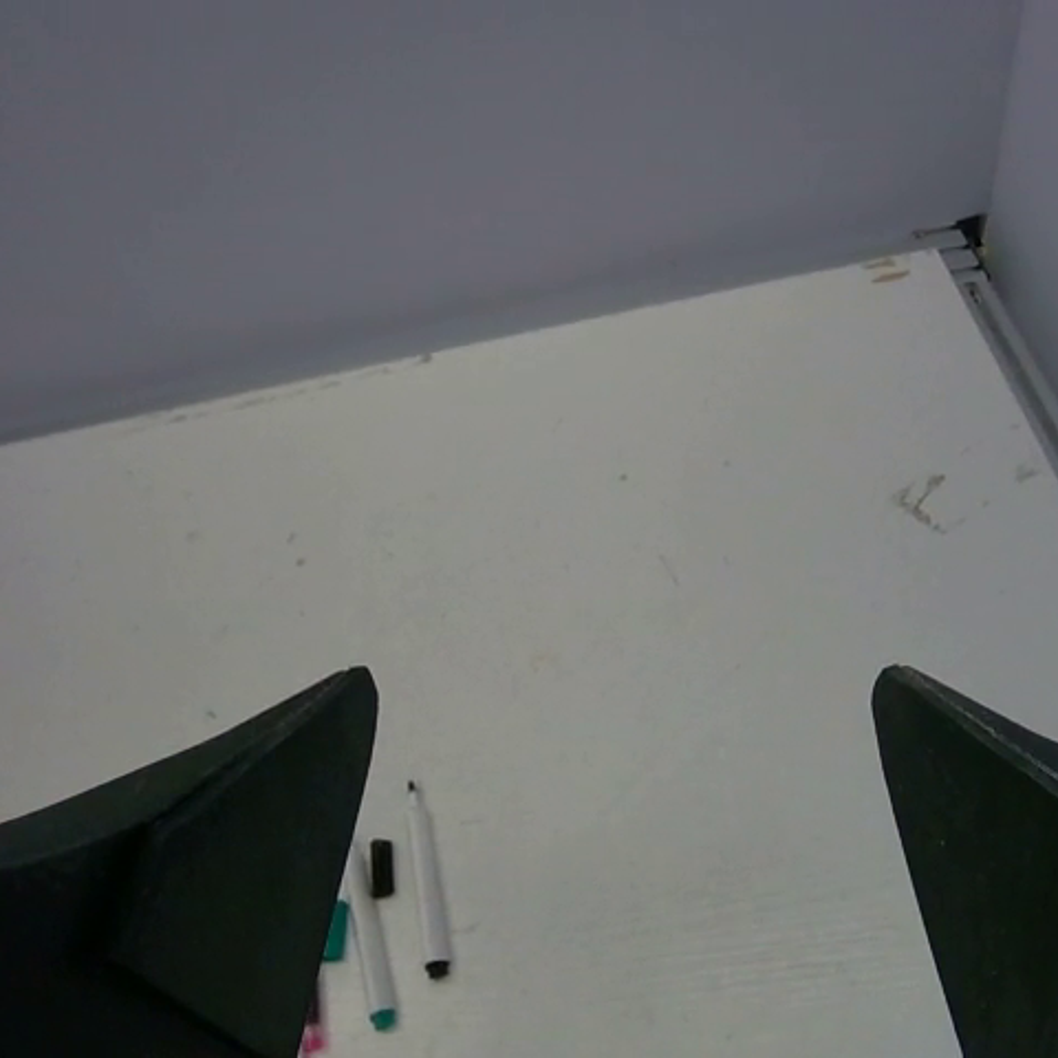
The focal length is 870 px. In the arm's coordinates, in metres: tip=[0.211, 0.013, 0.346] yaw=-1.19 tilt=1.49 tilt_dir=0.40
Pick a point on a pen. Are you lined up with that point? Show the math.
Pen: pixel (422, 836)
Spot straight below the gripper: (752, 972)
Gap right in the image ~ -0.184 m
Gap up in the image ~ 0.076 m
Image right, in the arm's axes = (cos(yaw), sin(yaw)) = (cos(-1.19), sin(-1.19)) = (0.372, -0.928)
Image up, in the arm's axes = (-sin(yaw), cos(yaw)) = (0.928, 0.372)
Move = gap right * image right + gap up * image up = -0.184 * (0.372, -0.928) + 0.076 * (0.928, 0.372) = (0.002, 0.199) m
Goal = tip + move = (0.211, 0.013) + (0.002, 0.199) = (0.213, 0.212) m
Distance to move = sqrt(0.002**2 + 0.199**2) = 0.199 m
Lined up (within 0.02 m)? 0.199 >= 0.02, so no
